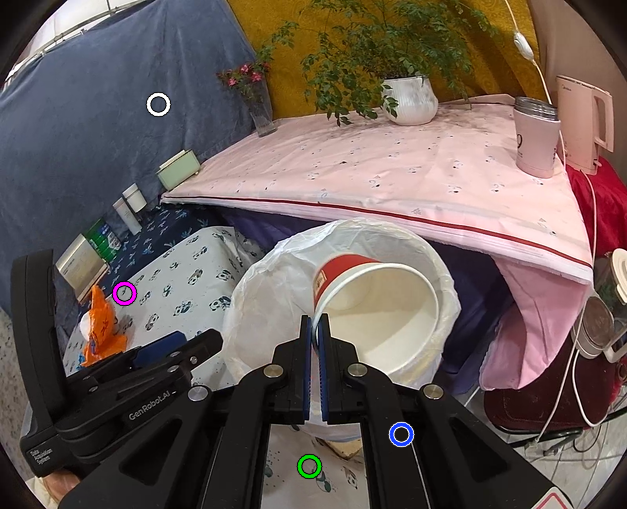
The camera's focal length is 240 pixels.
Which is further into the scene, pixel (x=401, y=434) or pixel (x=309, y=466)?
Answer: Pixel (x=309, y=466) is deeper.
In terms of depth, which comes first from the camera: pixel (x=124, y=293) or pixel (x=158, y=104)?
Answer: It's pixel (x=124, y=293).
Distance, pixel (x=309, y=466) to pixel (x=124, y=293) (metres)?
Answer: About 0.571m, straight-line.
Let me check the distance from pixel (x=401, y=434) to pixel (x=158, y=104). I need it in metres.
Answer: I'd say 1.305m.
